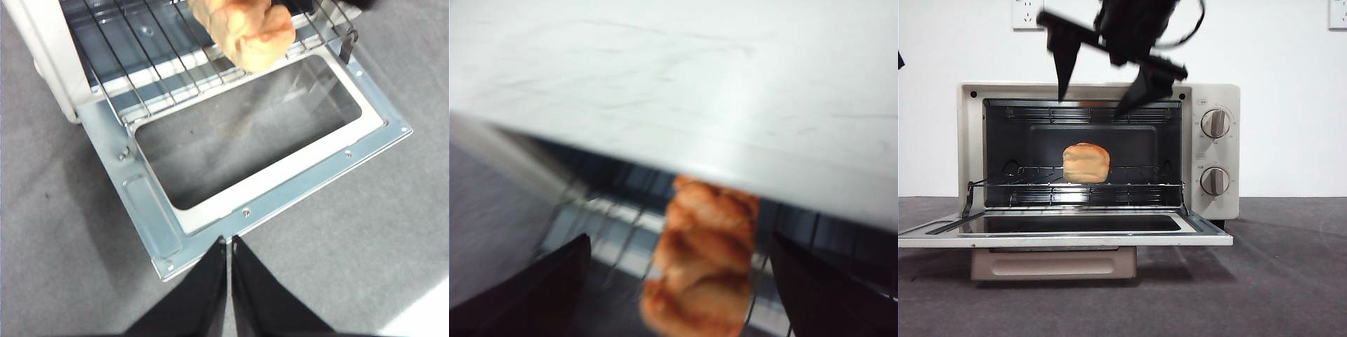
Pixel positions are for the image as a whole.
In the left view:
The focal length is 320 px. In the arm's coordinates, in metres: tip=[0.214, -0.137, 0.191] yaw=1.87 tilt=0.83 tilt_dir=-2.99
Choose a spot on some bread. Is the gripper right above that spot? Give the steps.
Bread: pixel (245, 31)
Spot straight below the gripper: (201, 283)
Offset right in the picture ≈ 0.021 m
Offset up in the picture ≈ 0.177 m
Picture right, in the arm's axes = (cos(yaw), sin(yaw)) = (cos(1.87), sin(1.87)) = (-0.295, 0.956)
Picture up, in the arm's axes = (-sin(yaw), cos(yaw)) = (-0.956, -0.295)
Move = offset right · picture right + offset up · picture up = 0.021 · (-0.295, 0.956) + 0.177 · (-0.956, -0.295) = (-0.175, -0.032) m
Goal = tip + move = (0.214, -0.137) + (-0.175, -0.032) = (0.039, -0.169) m
Distance to move = √((-0.175)² + (-0.032)²) = 0.178 m
Lined up (within 0.02 m)? 0.178 ≥ 0.02, so no
